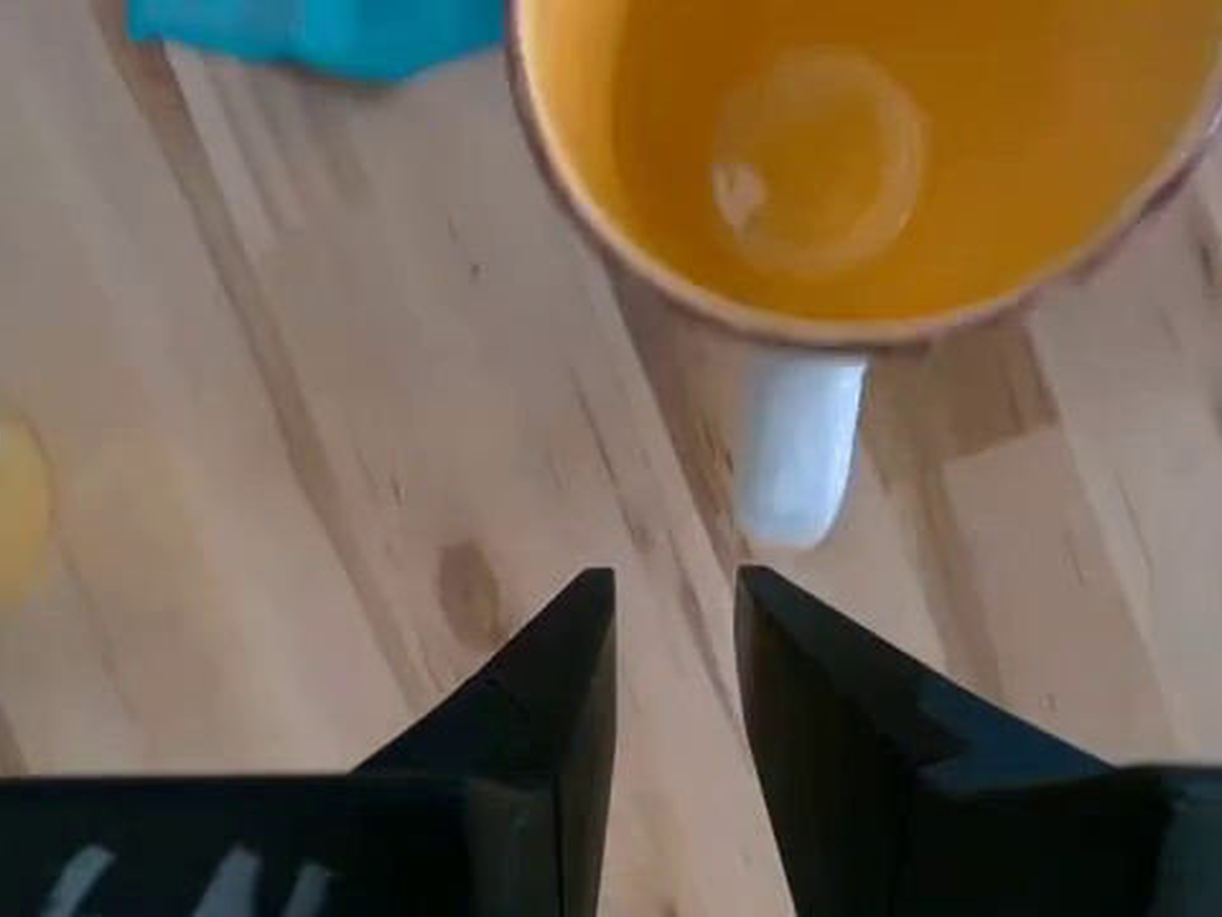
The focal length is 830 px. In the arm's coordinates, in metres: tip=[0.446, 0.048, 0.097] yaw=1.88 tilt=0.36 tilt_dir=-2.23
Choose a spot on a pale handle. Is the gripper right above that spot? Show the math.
Pale handle: pixel (798, 447)
Going straight down, the gripper lands at: (733, 506)
Offset right in the picture ≈ 0.015 m
Offset up in the picture ≈ 0.019 m
Picture right, in the arm's axes = (cos(yaw), sin(yaw)) = (cos(1.88), sin(1.88)) = (-0.304, 0.953)
Picture up, in the arm's axes = (-sin(yaw), cos(yaw)) = (-0.953, -0.304)
Move = offset right * picture right + offset up * picture up = 0.015 * (-0.304, 0.953) + 0.019 * (-0.953, -0.304) = (-0.023, 0.009) m
Goal = tip + move = (0.446, 0.048) + (-0.023, 0.009) = (0.423, 0.057) m
Length of the move = sqrt((-0.023)^2 + 0.009^2) = 0.025 m
Lined up (within 0.02 m)? 0.025 >= 0.02, so no
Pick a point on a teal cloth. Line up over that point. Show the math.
Teal cloth: pixel (367, 39)
Going straight down, the gripper lands at: (733, 506)
Offset right in the picture ≈ -0.088 m
Offset up in the picture ≈ 0.114 m
Picture right, in the arm's axes = (cos(yaw), sin(yaw)) = (cos(1.88), sin(1.88)) = (-0.304, 0.953)
Picture up, in the arm's axes = (-sin(yaw), cos(yaw)) = (-0.953, -0.304)
Move = offset right * picture right + offset up * picture up = -0.088 * (-0.304, 0.953) + 0.114 * (-0.953, -0.304) = (-0.082, -0.119) m
Goal = tip + move = (0.446, 0.048) + (-0.082, -0.119) = (0.364, -0.071) m
Length of the move = sqrt((-0.082)^2 + (-0.119)^2) = 0.145 m
Lined up before moving (within 0.02 m)? 0.145 >= 0.02, so no
